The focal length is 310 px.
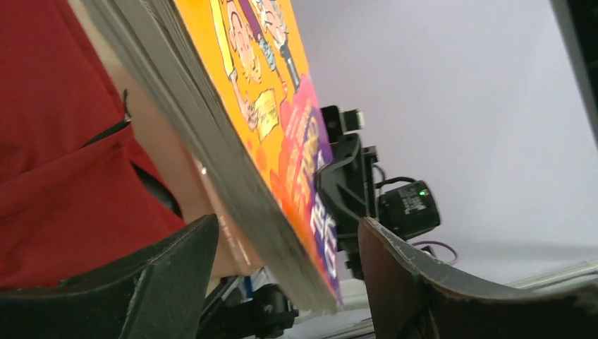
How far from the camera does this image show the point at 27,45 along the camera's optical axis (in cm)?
28.6

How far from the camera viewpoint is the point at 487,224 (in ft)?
2.601

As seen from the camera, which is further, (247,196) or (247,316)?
(247,316)

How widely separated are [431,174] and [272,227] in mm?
755

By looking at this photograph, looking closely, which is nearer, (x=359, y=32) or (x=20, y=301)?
(x=20, y=301)

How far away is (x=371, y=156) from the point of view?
0.312 metres

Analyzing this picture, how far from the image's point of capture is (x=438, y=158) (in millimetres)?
799

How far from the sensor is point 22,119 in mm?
256

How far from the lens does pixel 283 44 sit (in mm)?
192

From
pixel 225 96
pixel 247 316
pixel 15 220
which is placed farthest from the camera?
pixel 247 316

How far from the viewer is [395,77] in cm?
80.2

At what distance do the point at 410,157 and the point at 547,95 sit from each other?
358 millimetres

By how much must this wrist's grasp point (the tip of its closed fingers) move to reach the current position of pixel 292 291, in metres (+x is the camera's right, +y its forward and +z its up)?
(0.001, 0.023, -0.043)

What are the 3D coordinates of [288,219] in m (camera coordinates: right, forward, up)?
(-0.007, 0.136, -0.022)

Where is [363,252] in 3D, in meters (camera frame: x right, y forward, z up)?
(0.027, 0.136, -0.036)

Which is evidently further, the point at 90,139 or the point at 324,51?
the point at 324,51

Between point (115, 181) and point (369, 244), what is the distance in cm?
34.2

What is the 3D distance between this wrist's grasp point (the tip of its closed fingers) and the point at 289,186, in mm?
17

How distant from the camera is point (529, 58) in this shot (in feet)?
2.440

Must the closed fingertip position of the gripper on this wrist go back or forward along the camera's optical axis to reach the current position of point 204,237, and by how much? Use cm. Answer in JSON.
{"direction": "back", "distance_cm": 2.2}

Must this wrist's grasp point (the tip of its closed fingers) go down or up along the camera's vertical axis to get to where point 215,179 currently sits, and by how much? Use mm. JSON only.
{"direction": "up", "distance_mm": 21}

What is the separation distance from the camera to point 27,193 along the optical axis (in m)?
0.247

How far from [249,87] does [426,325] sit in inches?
4.10

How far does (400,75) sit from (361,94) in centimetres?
11.0

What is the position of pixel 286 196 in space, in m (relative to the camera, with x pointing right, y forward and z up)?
(-0.008, 0.144, -0.012)

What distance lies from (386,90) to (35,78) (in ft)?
2.359

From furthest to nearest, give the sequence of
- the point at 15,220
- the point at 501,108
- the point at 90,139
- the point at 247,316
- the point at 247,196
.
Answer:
the point at 501,108 > the point at 247,316 > the point at 90,139 > the point at 15,220 > the point at 247,196
